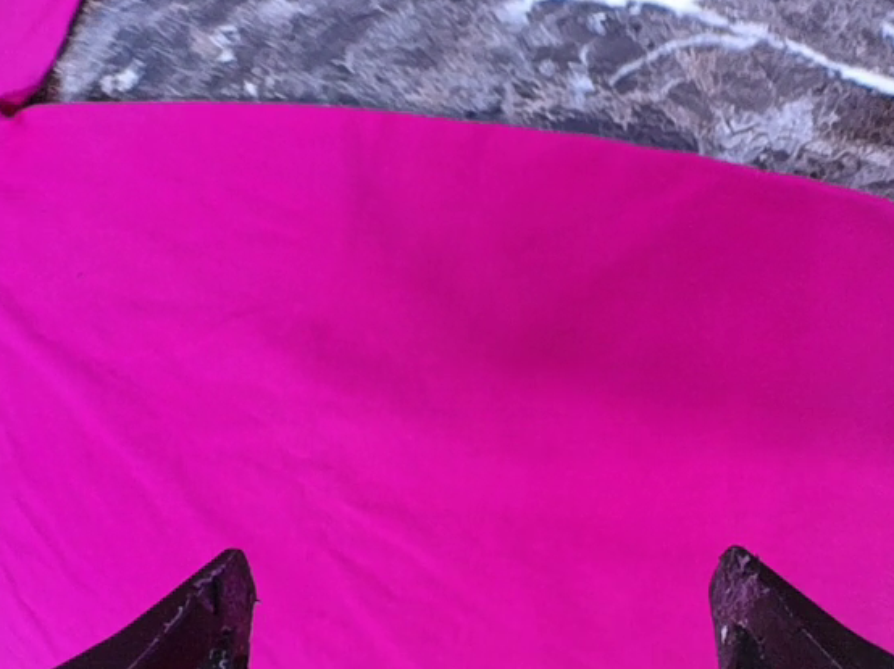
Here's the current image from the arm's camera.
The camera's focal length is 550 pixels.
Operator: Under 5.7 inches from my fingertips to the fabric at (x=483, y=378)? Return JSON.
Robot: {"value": true}
